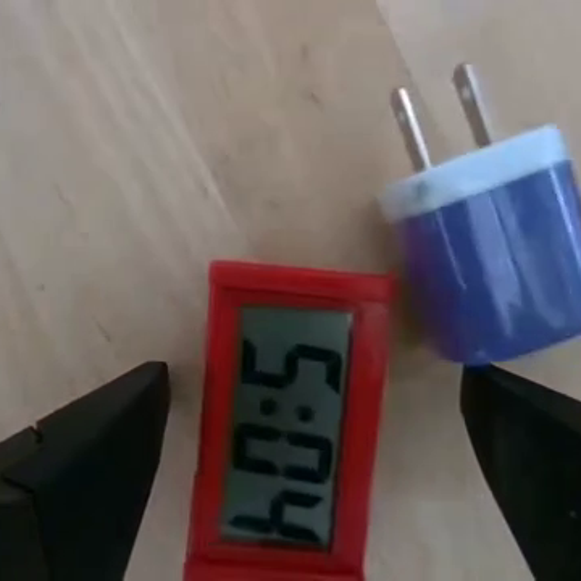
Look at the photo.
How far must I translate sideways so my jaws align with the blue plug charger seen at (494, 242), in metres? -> right: 0.028 metres
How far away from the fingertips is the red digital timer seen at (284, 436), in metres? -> 0.014 metres
